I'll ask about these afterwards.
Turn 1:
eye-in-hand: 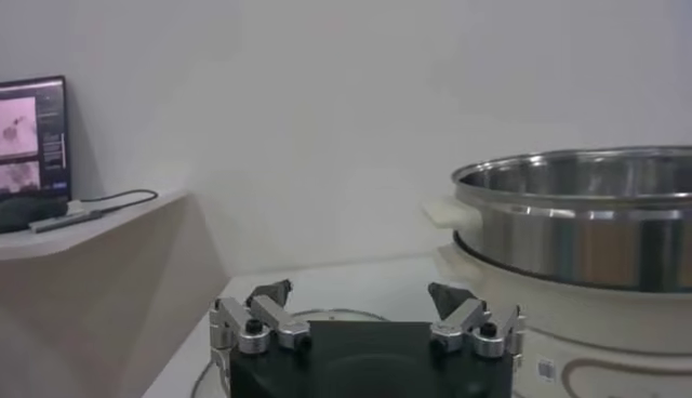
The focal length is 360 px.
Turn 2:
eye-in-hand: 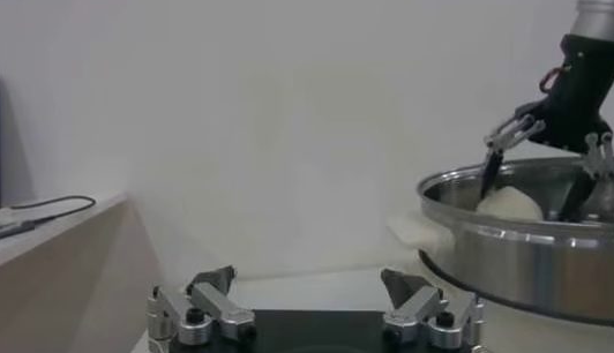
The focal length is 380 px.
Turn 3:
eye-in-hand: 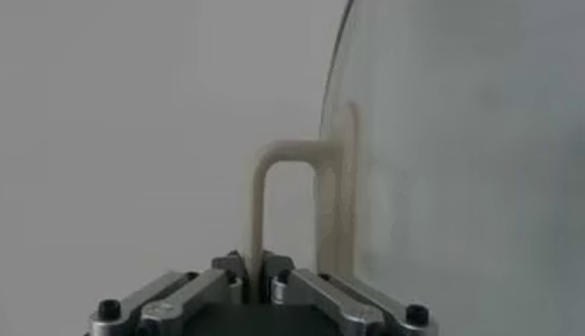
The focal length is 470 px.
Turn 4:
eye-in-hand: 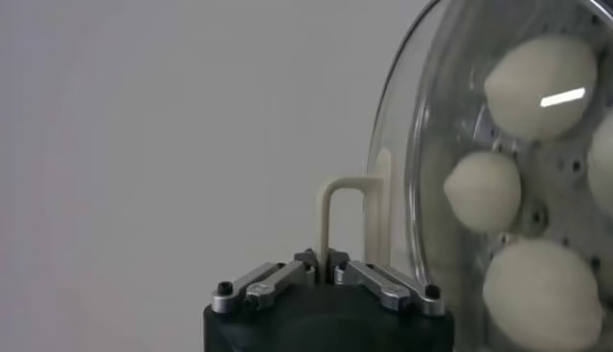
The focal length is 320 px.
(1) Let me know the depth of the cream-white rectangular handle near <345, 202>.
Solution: I'd estimate 0.548 m.
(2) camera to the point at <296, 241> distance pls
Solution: Its depth is about 0.544 m.
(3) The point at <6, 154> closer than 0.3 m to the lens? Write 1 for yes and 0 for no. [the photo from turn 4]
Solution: 0
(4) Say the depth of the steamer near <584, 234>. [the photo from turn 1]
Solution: It's about 0.274 m away.
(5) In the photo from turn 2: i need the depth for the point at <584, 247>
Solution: Approximately 0.268 m.
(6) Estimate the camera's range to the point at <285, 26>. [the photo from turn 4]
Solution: I'd say 0.564 m.
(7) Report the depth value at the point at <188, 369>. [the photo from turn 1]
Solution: 0.485 m.
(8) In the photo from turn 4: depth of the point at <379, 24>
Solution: It's 0.560 m away.
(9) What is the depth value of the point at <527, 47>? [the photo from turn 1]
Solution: Roughly 0.664 m from the viewpoint.
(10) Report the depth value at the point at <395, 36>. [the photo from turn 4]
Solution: Its depth is about 0.558 m.
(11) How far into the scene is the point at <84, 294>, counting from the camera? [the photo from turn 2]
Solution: The point at <84, 294> sits about 0.747 m away.
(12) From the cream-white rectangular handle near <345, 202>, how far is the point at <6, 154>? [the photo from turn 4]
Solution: Somewhere around 0.625 m.
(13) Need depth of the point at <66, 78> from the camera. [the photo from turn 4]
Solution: The point at <66, 78> sits about 0.577 m away.
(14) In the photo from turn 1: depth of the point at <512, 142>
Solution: The depth is 0.692 m.
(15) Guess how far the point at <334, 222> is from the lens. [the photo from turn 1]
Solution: Maybe 0.734 m.
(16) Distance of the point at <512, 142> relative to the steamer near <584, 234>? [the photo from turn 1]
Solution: That's roughly 0.463 m.
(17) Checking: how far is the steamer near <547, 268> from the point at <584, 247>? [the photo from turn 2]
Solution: About 0.028 m.
